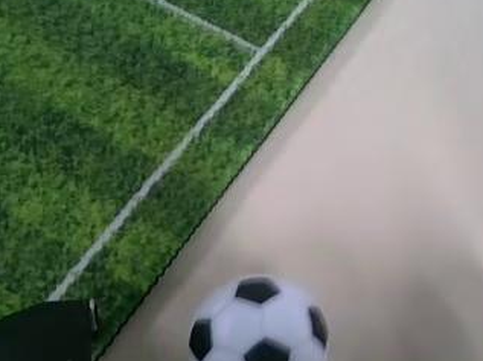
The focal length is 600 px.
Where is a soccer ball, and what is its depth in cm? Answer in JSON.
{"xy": [256, 346], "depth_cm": 9.2}
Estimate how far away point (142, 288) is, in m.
0.110
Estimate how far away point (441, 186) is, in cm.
13.4
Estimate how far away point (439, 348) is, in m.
0.117
